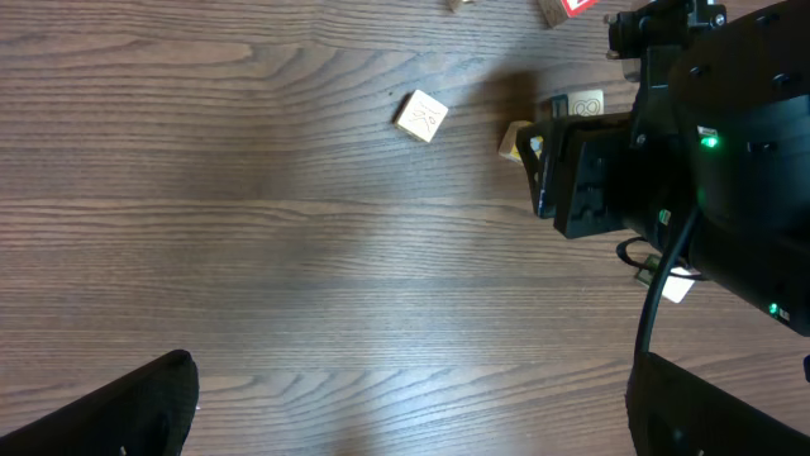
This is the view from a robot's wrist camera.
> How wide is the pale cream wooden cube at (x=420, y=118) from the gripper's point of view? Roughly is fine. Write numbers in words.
Three centimetres
